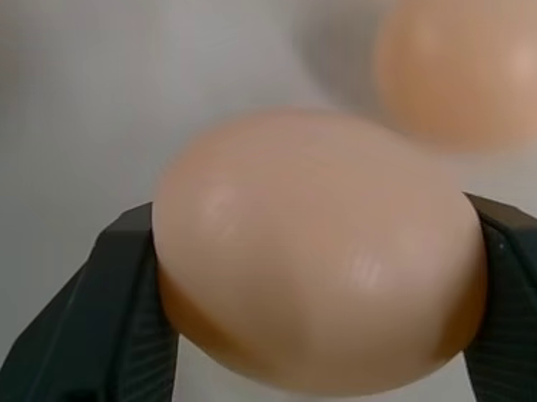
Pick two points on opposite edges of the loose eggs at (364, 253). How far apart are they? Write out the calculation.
True span: about 4.4 cm
Opposite edges: (156, 253), (484, 253)
Span in the image = 484 - 156 = 328 px
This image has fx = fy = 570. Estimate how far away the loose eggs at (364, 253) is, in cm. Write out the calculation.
Distance = focal length * true span / span in the image = 570 * 4.4 / 328 = 7.6 cm
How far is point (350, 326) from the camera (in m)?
0.070
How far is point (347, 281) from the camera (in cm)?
7.0
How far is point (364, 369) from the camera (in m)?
0.072
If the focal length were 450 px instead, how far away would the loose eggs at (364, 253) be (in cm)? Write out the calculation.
Distance = focal length * true span / span in the image = 450 * 4.4 / 328 = 6.0 cm
